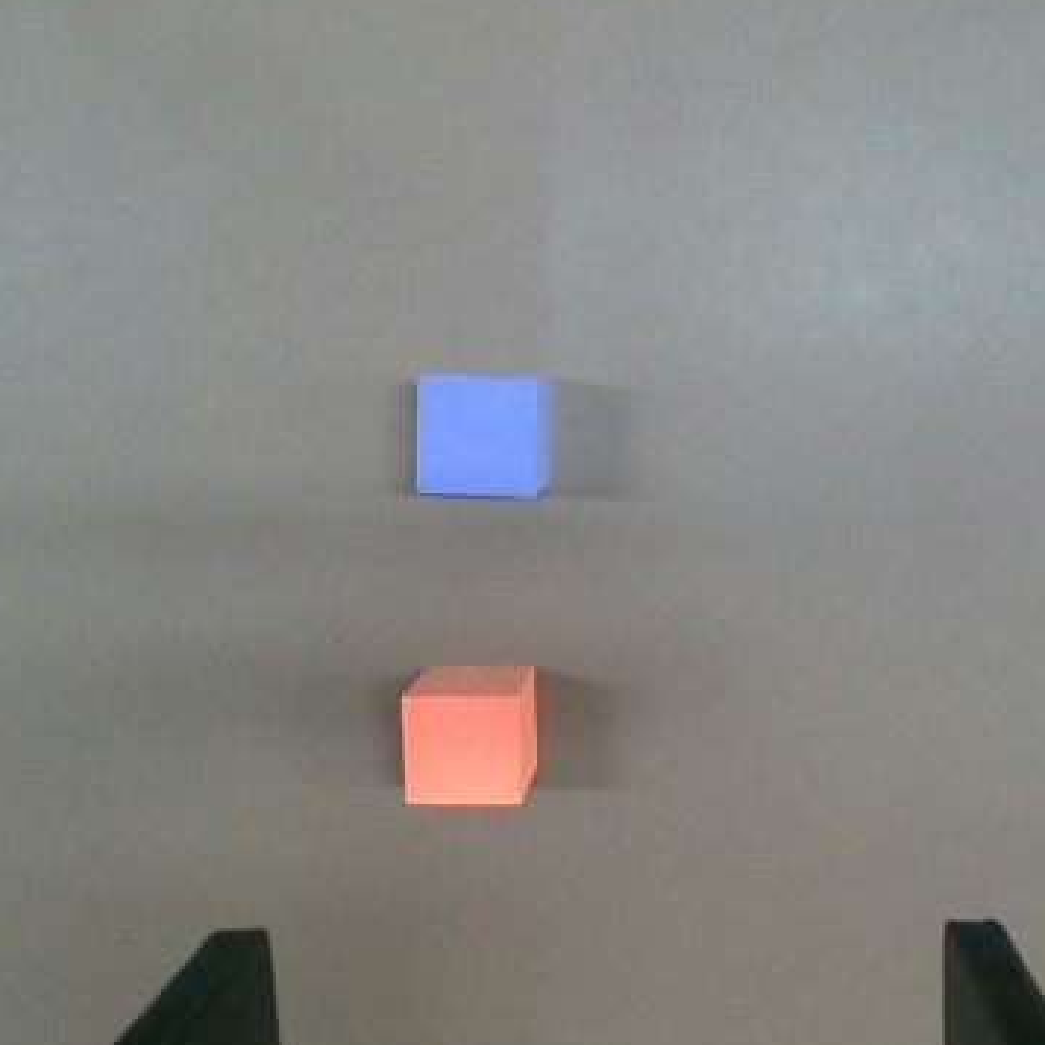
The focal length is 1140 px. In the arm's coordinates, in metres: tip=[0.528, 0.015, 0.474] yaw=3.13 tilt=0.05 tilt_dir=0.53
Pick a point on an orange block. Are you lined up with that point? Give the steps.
Orange block: at (468, 735)
Where the gripper would land: (691, 518)
Error right in the image ≈ -0.116 m
Error up in the image ≈ -0.105 m
Image right, in the arm's axes = (cos(yaw), sin(yaw)) = (cos(3.13), sin(3.13)) = (-1.000, 0.012)
Image up, in the arm's axes = (-sin(yaw), cos(yaw)) = (-0.012, -1.000)
Move = error right * image right + error up * image up = -0.116 * (-1.000, 0.012) + (-0.105) * (-0.012, -1.000) = (0.117, 0.104) m
New position = tip + move = (0.528, 0.015) + (0.117, 0.104) = (0.645, 0.119) m
Length of the move = sqrt(0.117^2 + 0.104^2) = 0.157 m
Lined up (within 0.02 m)? 0.157 >= 0.02, so no
